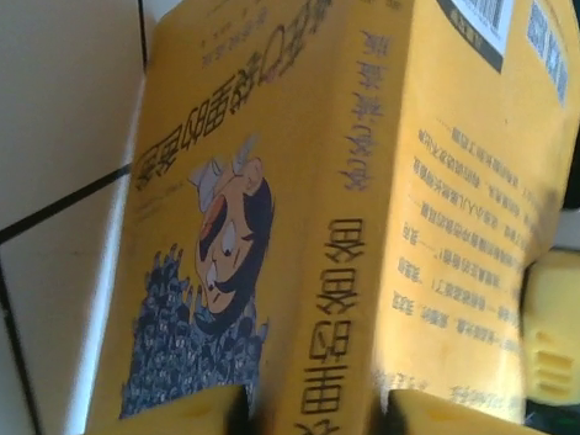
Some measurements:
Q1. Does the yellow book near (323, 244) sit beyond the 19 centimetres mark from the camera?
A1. no

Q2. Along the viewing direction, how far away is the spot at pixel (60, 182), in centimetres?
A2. It's 16.4 centimetres away.

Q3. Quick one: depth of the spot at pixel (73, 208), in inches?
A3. The camera is 6.8 inches from the spot at pixel (73, 208).

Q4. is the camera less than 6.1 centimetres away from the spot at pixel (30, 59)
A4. no

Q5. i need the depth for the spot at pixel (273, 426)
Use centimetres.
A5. 7.6 centimetres from the camera.

